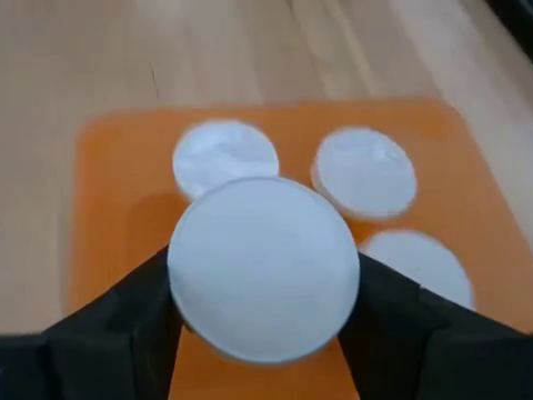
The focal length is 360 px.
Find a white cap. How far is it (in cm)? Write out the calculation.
Position in the image: (263, 255)
Edges: (169, 270), (359, 270)
Apparent size = 359 - 169 = 190 px
Physical size ~ 4.6 cm
Distance = focal length * physical size / apparent size = 360 * 4.6 / 190 = 8.7 cm
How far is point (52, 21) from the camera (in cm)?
27.0
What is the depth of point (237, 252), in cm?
9.1
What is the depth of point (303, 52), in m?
0.29
